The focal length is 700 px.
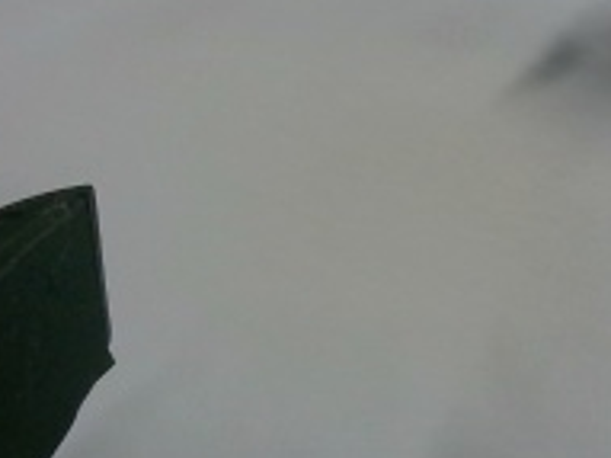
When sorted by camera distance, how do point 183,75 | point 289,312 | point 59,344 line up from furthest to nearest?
1. point 183,75
2. point 289,312
3. point 59,344

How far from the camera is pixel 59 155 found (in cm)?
30.6

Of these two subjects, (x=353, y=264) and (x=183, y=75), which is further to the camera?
(x=183, y=75)

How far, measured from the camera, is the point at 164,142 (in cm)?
31.7

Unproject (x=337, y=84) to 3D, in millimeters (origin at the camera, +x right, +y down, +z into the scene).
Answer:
(17, -76, 361)

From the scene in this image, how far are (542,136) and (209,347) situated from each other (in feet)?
0.66

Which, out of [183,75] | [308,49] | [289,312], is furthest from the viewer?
[308,49]

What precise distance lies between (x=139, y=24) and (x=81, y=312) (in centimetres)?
34.3

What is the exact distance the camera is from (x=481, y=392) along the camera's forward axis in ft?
0.74

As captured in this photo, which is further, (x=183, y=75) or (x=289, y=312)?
(x=183, y=75)

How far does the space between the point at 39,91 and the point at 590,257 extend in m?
0.26

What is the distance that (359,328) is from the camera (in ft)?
0.80

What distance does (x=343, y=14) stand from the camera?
424mm

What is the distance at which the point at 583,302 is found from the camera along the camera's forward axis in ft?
0.84

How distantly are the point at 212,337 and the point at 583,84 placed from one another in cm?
26.3

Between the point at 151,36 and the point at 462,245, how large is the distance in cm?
21.6

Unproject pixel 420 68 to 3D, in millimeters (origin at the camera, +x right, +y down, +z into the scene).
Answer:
(65, -89, 380)

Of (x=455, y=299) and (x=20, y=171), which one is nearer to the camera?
(x=455, y=299)

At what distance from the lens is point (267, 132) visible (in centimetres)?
32.7

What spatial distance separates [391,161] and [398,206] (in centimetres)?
3.1

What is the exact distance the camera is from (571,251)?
276 mm

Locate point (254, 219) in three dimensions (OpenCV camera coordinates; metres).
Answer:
(-0.020, -0.004, 0.281)

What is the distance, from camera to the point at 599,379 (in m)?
0.23
